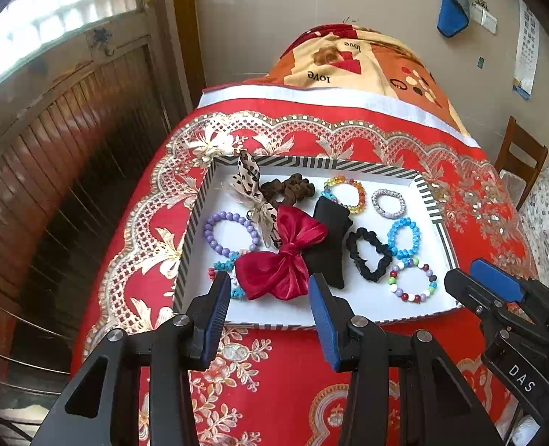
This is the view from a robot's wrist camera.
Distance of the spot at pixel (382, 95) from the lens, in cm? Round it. around 39 centimetres
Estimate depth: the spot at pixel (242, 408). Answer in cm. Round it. around 16 centimetres
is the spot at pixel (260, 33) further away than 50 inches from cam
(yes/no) no
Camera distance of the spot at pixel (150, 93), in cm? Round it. around 47 centimetres
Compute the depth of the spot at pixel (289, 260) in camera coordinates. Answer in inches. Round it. around 9 inches
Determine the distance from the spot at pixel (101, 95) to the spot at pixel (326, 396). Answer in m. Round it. around 0.60 metres
